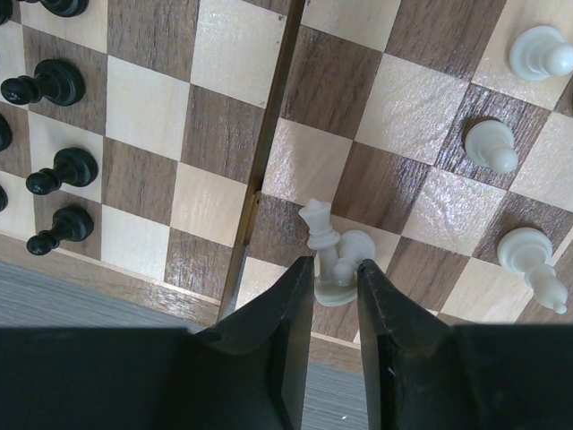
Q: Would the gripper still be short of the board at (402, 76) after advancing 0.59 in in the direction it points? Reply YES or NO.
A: YES.
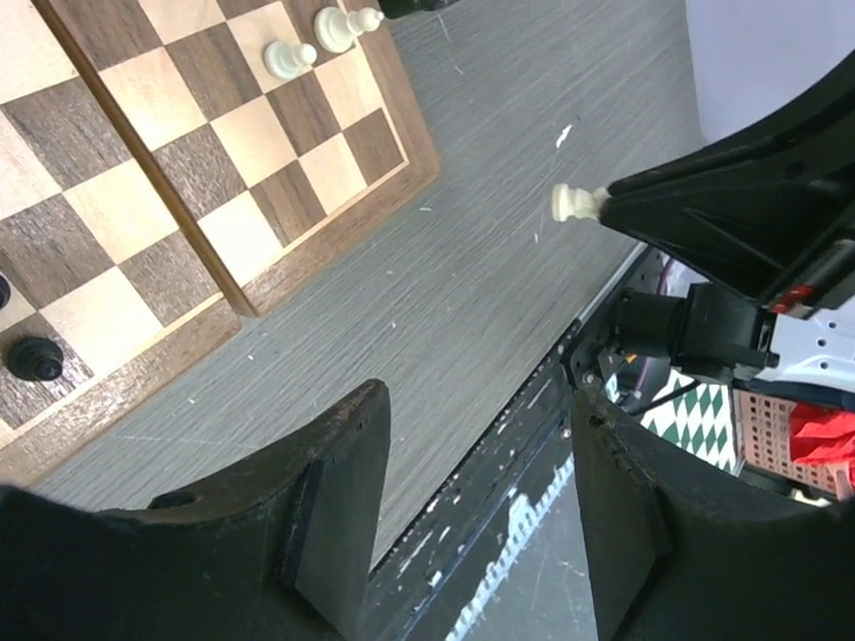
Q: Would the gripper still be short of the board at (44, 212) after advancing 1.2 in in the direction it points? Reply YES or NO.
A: YES.
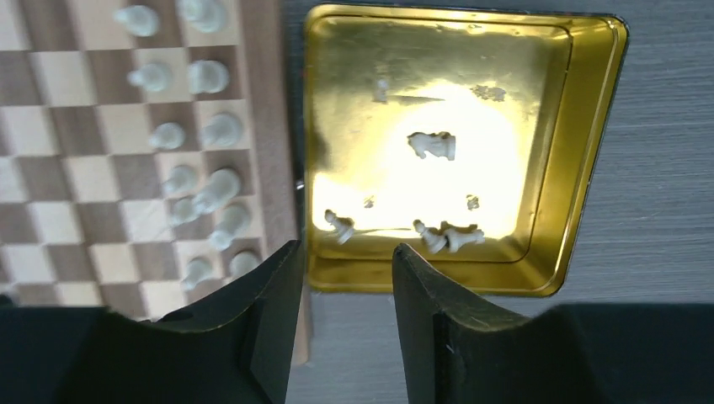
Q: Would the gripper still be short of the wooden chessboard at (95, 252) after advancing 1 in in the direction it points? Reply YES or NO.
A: YES.
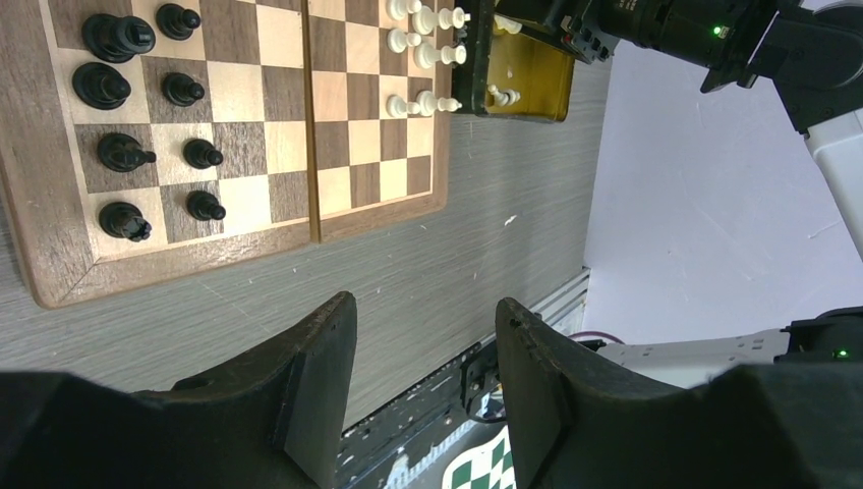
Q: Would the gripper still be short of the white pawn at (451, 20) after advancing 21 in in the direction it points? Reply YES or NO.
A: NO.
